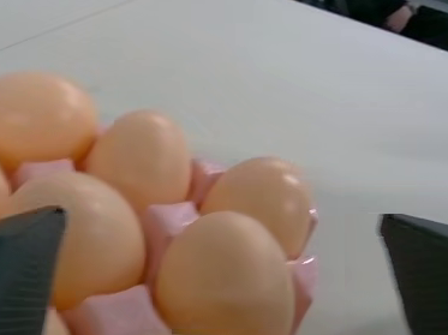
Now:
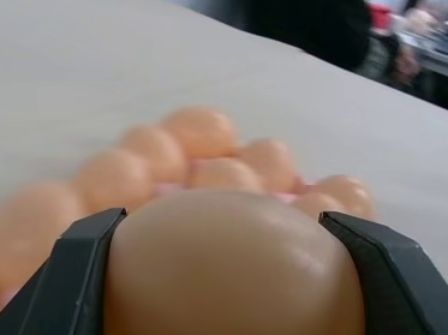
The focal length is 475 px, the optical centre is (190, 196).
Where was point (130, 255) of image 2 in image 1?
moved
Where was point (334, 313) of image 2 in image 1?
moved
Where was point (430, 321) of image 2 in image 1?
on the gripper
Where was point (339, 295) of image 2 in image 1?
moved
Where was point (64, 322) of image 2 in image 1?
on the gripper
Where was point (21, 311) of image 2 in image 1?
on the gripper
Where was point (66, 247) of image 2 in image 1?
on the gripper
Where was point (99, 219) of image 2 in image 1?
on the gripper
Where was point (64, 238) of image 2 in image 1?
on the gripper
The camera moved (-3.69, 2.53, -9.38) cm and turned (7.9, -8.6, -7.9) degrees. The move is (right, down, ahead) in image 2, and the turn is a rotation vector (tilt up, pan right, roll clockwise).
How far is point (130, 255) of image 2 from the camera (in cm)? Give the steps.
In image 1: it moved, so can't triangulate
Depth ≈ 8.0 cm
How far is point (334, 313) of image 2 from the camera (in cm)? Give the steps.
In image 1: it moved, so can't triangulate
Depth ≈ 7.6 cm
